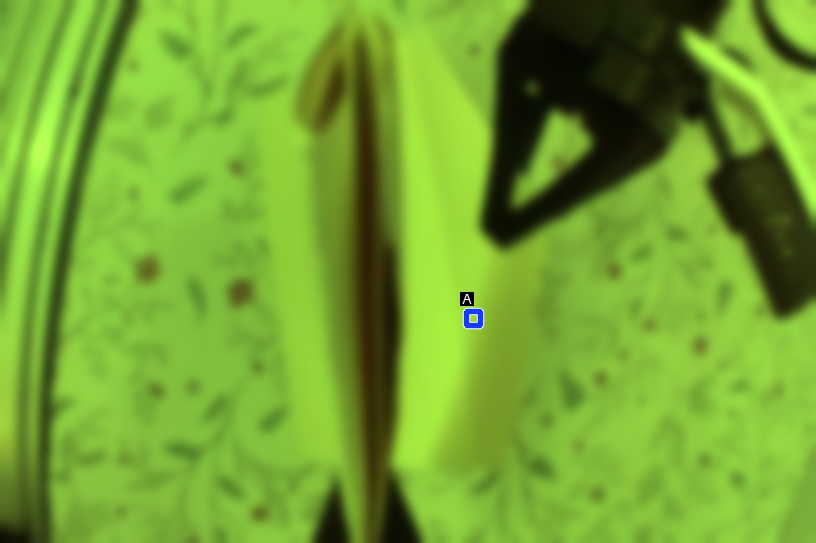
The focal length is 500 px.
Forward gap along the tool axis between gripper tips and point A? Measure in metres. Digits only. 0.103
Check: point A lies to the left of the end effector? Nope
